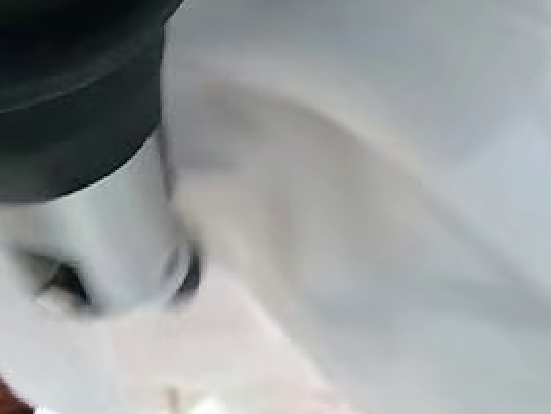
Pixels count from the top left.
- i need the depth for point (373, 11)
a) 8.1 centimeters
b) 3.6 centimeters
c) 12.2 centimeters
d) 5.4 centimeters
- c) 12.2 centimeters
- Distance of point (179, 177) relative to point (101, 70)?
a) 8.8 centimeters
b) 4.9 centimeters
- b) 4.9 centimeters
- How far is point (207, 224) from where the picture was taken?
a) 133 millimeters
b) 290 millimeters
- a) 133 millimeters
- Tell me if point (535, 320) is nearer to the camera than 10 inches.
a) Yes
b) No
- a) Yes
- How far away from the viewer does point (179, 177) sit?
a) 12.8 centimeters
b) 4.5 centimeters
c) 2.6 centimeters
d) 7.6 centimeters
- a) 12.8 centimeters
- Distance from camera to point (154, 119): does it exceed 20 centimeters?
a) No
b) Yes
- a) No
